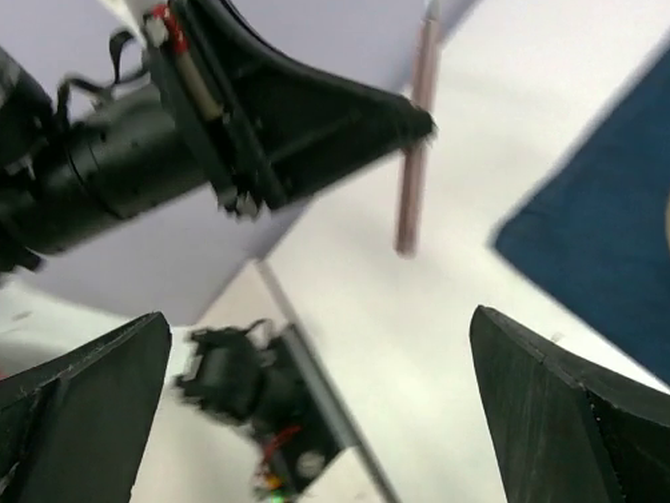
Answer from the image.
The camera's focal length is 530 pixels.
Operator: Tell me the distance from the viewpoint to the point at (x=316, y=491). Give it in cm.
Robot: 51.5
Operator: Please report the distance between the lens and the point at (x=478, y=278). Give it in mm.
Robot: 506
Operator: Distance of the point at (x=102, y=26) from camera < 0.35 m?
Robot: No.
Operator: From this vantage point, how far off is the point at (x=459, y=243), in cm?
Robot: 54.3
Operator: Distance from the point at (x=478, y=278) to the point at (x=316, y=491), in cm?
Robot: 26.2
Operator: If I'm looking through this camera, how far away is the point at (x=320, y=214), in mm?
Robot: 751
